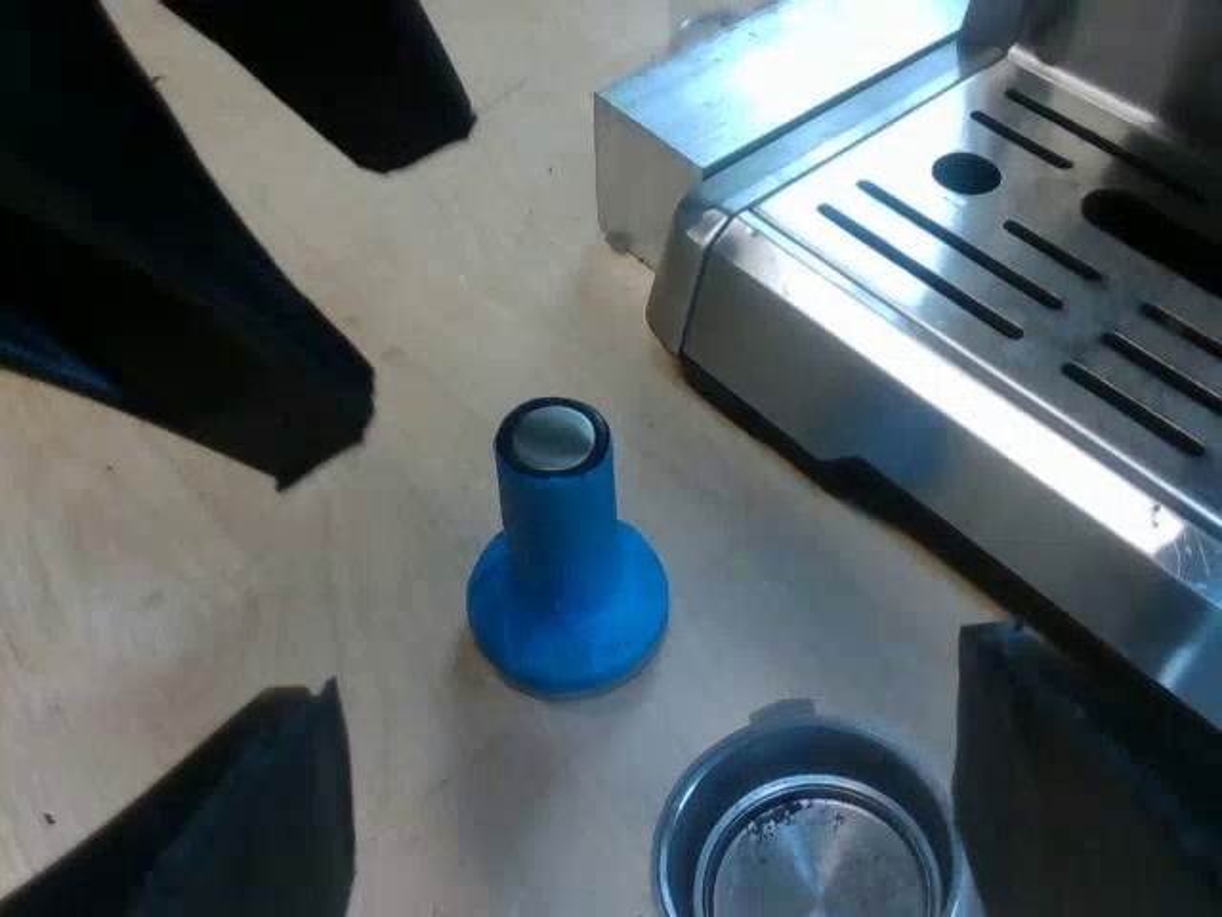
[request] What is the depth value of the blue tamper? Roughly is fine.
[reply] 11 inches
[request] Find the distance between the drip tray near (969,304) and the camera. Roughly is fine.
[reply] 11 inches
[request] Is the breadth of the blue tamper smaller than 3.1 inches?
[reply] yes
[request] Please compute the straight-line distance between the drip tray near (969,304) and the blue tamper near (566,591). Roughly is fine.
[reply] 5 inches
